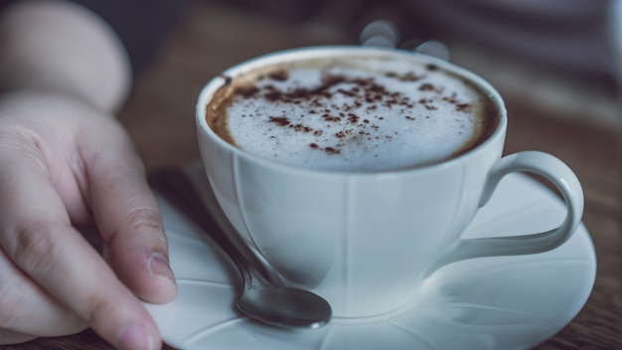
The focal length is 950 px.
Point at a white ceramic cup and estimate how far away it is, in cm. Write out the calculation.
Pixel: (373, 208)
Edge pixels: (218, 199), (578, 217)
Size in the image = √((578 − 218)² + (217 − 199)²) = 360 px
Real size ≈ 10.7 cm
Depth = focal length × real size ÷ size in the image = 950 × 10.7 ÷ 360 = 28.2 cm
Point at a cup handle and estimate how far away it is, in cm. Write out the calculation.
Pixel: (525, 241)
Edge pixels: (433, 268), (570, 171)
Size in the image = √((570 − 433)² + (268 − 171)²) = 168 px
Real size ≈ 5.1 cm
Depth = focal length × real size ÷ size in the image = 950 × 5.1 ÷ 168 = 28.8 cm
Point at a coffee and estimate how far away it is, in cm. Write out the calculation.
Pixel: (353, 113)
Edge pixels: (206, 111), (498, 113)
Size in the image = √((498 − 206)² + (113 − 111)²) = 292 px
Real size ≈ 9.5 cm
Depth = focal length × real size ÷ size in the image = 950 × 9.5 ÷ 292 = 30.9 cm
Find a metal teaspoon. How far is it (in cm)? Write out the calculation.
Pixel: (253, 281)
Edge pixels: (154, 172), (307, 327)
Size in the image = √((307 − 154)² + (327 − 172)²) = 218 px
Real size ≈ 6.7 cm
Depth = focal length × real size ÷ size in the image = 950 × 6.7 ÷ 218 = 29.2 cm
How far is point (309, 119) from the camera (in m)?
0.30
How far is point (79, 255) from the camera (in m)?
0.28
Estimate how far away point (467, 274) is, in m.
0.31
